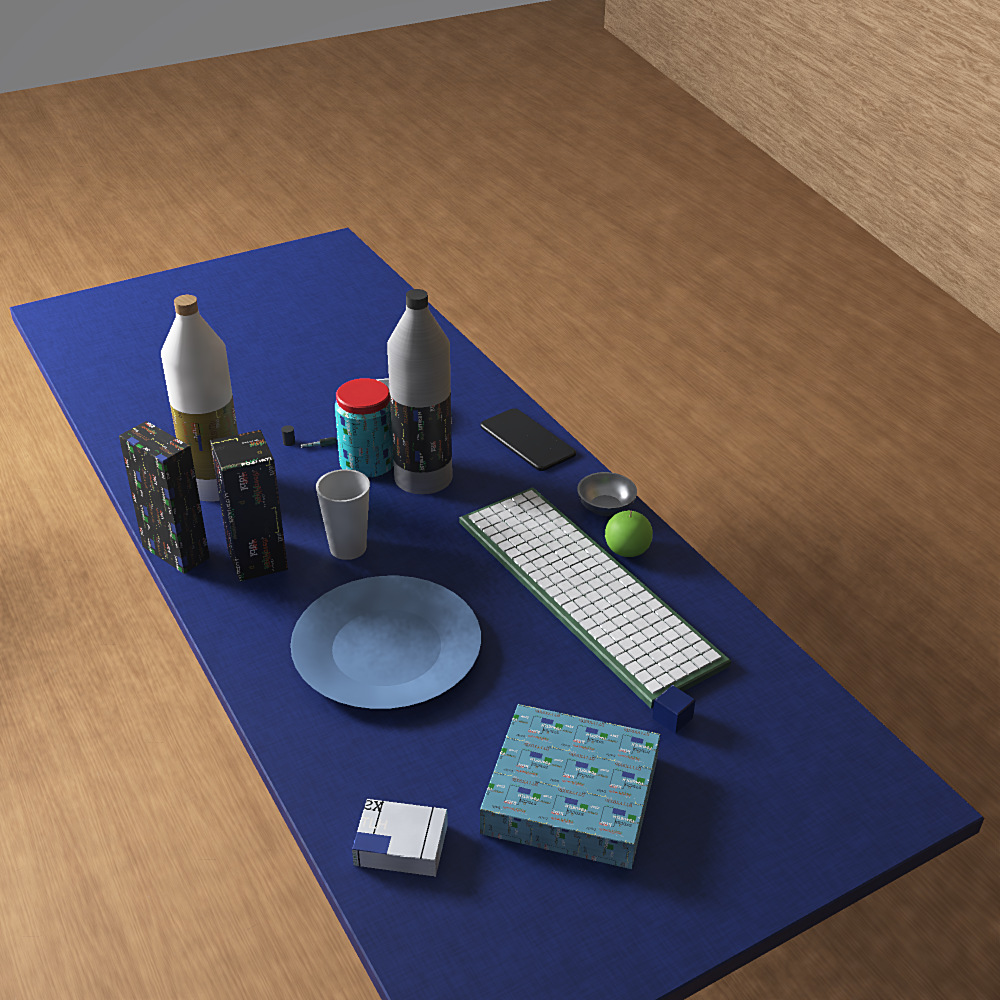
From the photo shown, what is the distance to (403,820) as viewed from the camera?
138.2cm

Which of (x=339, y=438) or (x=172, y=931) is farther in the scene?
(x=172, y=931)

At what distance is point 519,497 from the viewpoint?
1.857 metres

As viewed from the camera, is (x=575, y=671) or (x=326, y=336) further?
(x=326, y=336)

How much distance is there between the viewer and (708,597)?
1.713 metres

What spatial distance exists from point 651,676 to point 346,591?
422mm

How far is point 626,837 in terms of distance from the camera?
53.08 inches

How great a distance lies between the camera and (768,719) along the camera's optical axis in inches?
60.64

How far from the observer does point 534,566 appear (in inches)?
68.31

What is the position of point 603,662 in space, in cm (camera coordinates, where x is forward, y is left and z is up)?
(161.2, -13.2, -20.6)

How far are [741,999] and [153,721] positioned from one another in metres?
1.274

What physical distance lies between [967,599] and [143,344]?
190.6cm

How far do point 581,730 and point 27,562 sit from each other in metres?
1.956

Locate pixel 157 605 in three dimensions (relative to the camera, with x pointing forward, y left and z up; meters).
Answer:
(2.883, 0.779, -0.240)

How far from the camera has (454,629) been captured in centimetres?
164.5

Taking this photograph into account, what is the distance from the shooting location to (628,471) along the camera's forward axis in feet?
10.833

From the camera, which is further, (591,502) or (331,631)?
(591,502)

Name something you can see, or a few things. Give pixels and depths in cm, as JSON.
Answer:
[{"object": "box", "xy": [400, 837], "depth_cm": 136.4}, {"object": "bottle", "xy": [198, 389], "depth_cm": 175.3}]
